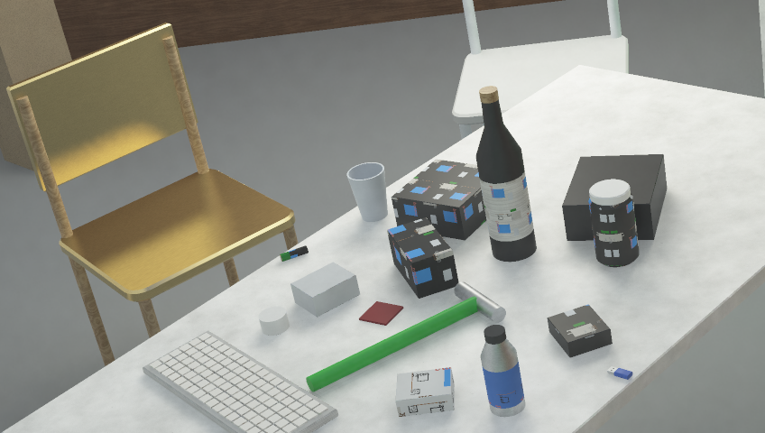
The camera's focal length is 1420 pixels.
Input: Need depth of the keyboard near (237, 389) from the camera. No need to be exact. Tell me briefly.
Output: Around 2.2 metres.
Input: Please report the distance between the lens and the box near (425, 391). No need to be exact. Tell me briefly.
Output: Somewhere near 2.1 metres.
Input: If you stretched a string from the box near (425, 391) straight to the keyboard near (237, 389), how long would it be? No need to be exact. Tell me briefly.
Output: It's about 0.3 metres.
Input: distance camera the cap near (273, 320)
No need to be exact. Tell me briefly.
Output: 2.3 metres.
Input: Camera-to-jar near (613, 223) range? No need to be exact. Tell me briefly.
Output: Its depth is about 2.3 metres.
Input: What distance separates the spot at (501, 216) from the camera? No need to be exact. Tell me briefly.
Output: It's 2.3 metres away.
